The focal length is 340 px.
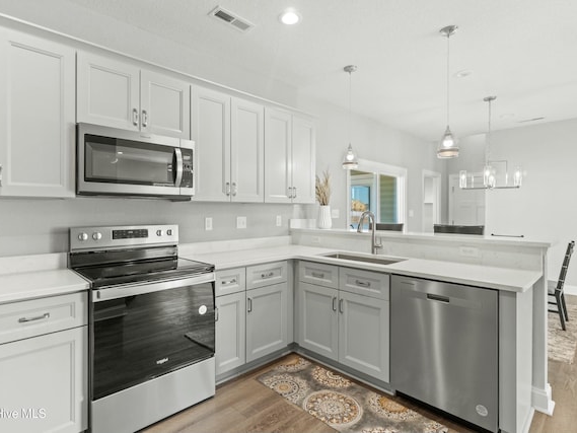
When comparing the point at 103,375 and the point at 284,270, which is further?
the point at 284,270

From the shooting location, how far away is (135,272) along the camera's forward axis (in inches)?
79.3

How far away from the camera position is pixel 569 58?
10.7ft

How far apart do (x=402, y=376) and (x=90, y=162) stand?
241 cm

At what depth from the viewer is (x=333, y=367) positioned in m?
2.74

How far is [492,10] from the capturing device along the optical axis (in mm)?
2465

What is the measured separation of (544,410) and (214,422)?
210 cm

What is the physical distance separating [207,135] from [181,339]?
156cm

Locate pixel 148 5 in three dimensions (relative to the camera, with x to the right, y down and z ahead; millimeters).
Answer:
(-991, -1491, 2371)

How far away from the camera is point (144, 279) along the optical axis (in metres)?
1.95

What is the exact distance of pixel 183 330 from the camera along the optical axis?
7.01 feet

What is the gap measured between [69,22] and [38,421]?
247cm

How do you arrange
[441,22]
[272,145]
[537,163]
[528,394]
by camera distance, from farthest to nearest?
[537,163], [272,145], [441,22], [528,394]

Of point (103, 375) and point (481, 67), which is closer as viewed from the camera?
point (103, 375)

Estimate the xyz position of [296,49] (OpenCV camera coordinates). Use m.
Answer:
(0.07, -1.50, 3.04)

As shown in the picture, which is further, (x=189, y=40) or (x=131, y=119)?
(x=189, y=40)

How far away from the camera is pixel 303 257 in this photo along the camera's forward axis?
2.85 m

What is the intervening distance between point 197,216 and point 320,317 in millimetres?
1369

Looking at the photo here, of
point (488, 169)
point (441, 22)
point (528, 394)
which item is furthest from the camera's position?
point (488, 169)

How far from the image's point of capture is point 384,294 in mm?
2350

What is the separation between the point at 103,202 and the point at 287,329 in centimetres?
177

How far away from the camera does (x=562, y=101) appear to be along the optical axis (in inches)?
182

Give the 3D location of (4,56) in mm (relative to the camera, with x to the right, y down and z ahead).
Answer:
(-1531, -863, 1785)
